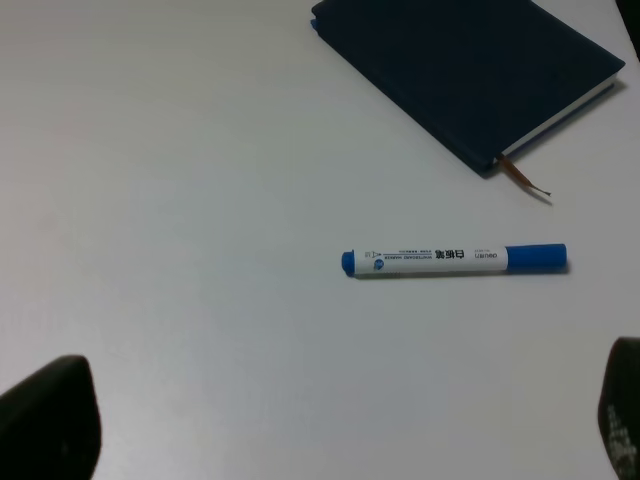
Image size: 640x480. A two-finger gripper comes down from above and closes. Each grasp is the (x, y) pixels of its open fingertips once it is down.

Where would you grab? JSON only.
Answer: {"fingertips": [[448, 244], [457, 289]]}

